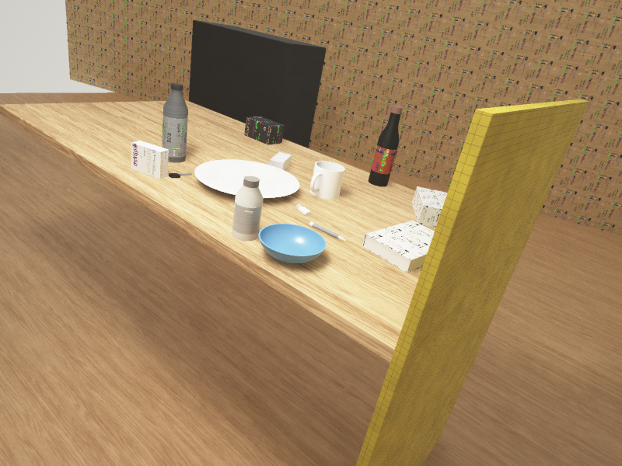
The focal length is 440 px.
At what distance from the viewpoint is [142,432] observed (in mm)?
1343

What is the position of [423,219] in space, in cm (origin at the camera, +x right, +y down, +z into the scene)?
(27.9, -3.4, 109.1)

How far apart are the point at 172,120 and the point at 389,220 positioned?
61.1 centimetres

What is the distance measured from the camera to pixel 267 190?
1.110 metres

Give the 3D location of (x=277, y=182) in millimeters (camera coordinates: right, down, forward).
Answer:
(-90, -133, 1167)

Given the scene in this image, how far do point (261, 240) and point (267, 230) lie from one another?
60mm

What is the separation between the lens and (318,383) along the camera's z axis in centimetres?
165.5

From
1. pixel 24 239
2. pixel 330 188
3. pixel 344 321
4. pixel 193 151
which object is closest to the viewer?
pixel 344 321

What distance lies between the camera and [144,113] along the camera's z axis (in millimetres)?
1577

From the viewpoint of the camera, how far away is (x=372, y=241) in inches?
35.96

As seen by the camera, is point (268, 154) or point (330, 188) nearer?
point (330, 188)

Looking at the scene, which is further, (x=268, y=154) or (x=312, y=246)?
(x=268, y=154)

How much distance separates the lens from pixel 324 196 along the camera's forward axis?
1.137 metres

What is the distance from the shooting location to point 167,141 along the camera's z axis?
45.57 inches

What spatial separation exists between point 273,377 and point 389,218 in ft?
2.824

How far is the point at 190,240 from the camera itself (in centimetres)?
244.6

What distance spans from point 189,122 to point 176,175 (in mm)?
565
